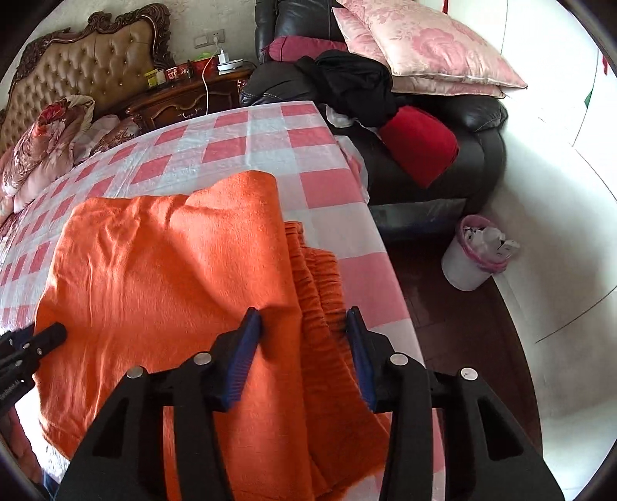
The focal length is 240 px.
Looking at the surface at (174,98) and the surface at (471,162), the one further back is the surface at (174,98).
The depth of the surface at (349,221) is 19 cm.
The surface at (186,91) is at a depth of 69 cm.
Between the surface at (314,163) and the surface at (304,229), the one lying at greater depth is the surface at (314,163).
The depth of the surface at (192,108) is 75 cm.
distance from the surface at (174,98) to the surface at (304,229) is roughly 97 cm
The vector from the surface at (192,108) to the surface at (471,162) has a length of 105 cm.
